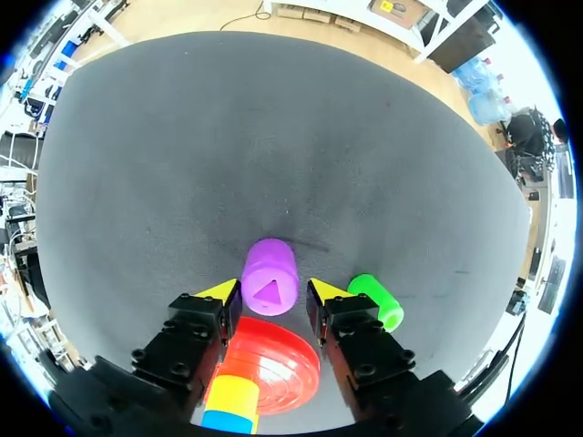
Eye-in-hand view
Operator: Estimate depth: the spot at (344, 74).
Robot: 131 mm
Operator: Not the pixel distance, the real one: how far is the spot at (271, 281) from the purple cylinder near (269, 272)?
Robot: 5 mm
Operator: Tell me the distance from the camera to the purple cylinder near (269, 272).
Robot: 93 mm
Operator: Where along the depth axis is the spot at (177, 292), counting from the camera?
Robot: 146 mm
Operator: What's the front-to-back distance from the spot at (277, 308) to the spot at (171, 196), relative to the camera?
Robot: 48 mm
